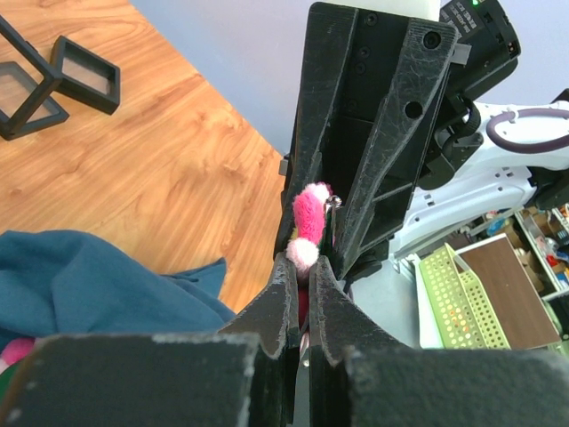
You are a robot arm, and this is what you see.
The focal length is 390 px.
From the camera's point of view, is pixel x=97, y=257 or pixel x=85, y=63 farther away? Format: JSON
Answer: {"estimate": "pixel x=85, y=63"}
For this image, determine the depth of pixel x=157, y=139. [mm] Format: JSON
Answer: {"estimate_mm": 500}
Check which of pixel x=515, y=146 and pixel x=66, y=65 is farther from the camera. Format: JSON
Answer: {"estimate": "pixel x=66, y=65"}
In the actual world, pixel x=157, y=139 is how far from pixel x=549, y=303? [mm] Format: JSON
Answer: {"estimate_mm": 4544}
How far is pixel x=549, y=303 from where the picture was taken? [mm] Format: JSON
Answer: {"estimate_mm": 3807}
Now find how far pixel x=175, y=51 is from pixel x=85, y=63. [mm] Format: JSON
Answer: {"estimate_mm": 213}
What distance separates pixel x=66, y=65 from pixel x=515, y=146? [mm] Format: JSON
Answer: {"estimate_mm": 479}
